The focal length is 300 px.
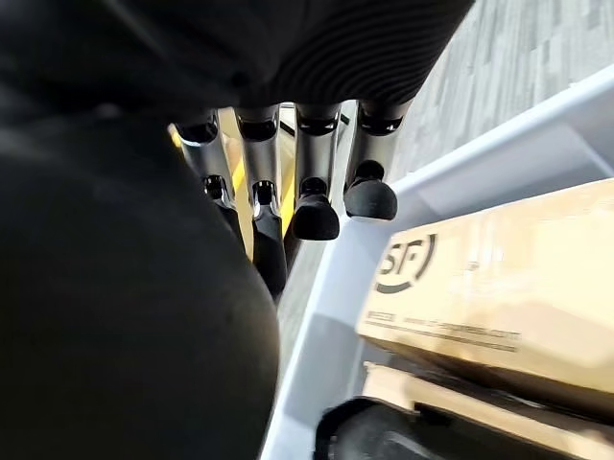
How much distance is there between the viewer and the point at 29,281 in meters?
0.045

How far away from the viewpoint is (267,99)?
0.077m

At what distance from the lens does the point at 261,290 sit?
0.233ft

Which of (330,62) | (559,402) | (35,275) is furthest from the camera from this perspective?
(559,402)

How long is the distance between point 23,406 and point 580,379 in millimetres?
200

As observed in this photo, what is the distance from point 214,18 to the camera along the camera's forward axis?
0.047 m

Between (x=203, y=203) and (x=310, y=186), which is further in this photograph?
(x=310, y=186)

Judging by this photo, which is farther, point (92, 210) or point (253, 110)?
point (253, 110)

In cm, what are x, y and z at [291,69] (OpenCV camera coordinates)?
(0.0, -3.9, 6.8)

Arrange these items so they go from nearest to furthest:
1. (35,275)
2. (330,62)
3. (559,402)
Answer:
(35,275) → (330,62) → (559,402)

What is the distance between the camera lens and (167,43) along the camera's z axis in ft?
0.153

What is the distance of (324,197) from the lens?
5.55 inches

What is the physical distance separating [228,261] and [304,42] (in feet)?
0.155

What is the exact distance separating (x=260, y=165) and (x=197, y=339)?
9.6 cm

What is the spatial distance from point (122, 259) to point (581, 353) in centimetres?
19.6

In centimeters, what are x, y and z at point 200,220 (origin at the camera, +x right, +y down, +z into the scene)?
(-1.9, -0.5, 6.1)

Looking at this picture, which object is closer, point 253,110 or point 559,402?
point 253,110

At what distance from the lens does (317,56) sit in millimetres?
65

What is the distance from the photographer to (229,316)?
2.43 inches

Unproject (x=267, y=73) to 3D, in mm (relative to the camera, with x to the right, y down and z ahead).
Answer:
(-5, -35, 61)

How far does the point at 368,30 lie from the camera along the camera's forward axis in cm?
6.1

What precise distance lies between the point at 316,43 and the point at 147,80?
0.112 ft

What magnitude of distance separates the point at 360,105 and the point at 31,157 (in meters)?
0.084
